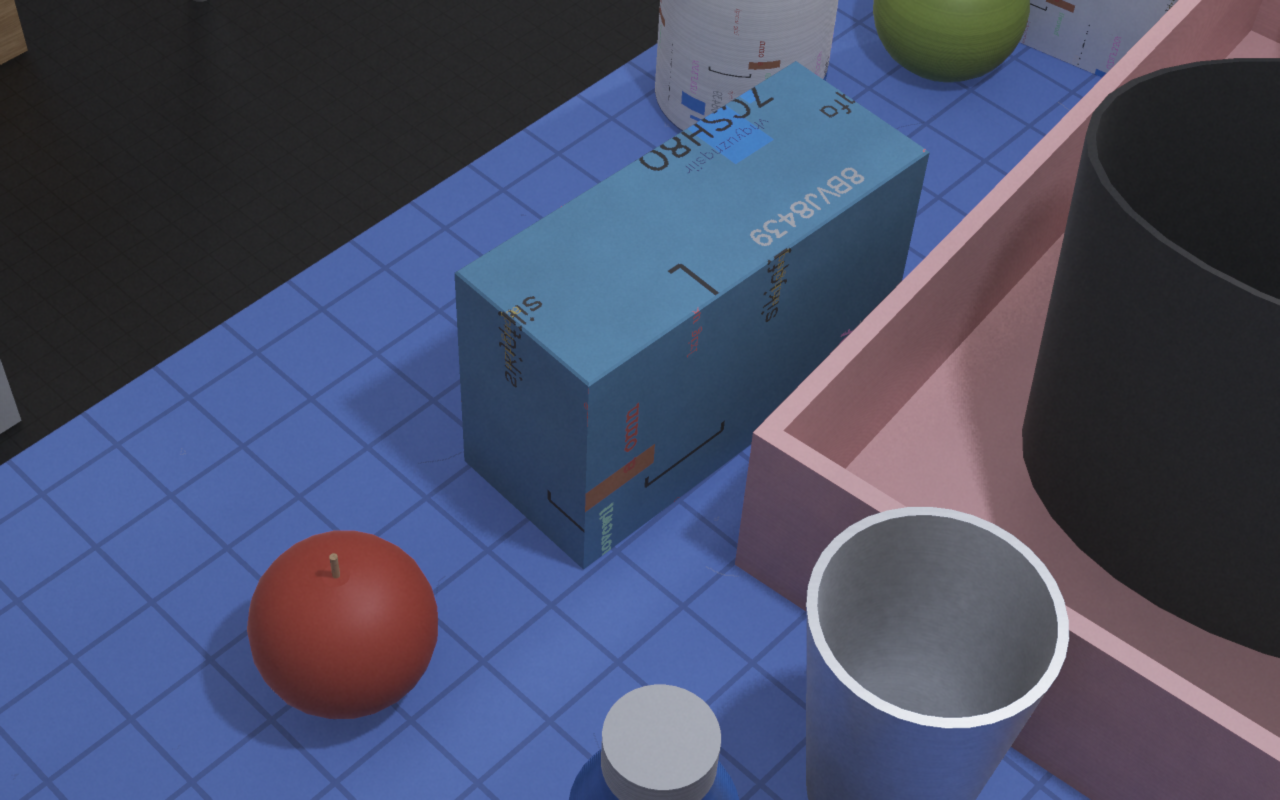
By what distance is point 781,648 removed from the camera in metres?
0.64

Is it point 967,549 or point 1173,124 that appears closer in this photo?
point 967,549

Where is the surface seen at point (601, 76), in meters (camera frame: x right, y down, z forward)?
(-0.045, -0.379, 2.174)

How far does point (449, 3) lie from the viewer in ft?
7.38

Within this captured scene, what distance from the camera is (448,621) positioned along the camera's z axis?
0.64m

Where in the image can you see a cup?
[926,652]

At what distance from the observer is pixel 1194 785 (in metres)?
0.56

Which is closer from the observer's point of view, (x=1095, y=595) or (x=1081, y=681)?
(x=1081, y=681)

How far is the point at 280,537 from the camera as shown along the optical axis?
2.163ft

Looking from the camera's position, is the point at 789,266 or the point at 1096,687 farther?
the point at 789,266

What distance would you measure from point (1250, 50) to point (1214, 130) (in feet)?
0.69

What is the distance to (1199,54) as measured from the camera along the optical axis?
0.80m

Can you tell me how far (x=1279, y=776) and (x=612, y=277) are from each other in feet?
0.83

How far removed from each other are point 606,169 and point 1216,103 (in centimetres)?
25.4

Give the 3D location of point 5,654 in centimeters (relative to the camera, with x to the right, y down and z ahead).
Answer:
(-21.3, 8.6, 62.4)

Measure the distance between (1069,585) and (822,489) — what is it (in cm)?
11.6

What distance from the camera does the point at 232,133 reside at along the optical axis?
2086 mm

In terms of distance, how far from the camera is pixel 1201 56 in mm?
806
